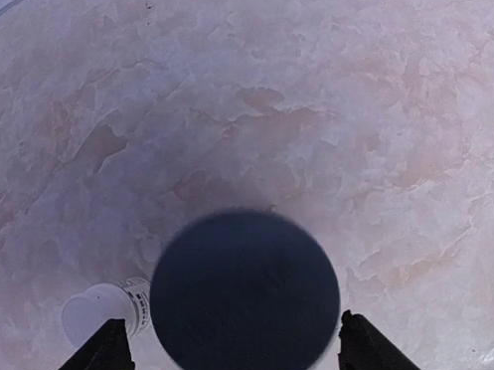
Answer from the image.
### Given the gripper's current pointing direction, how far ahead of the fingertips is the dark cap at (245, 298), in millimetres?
12 millimetres

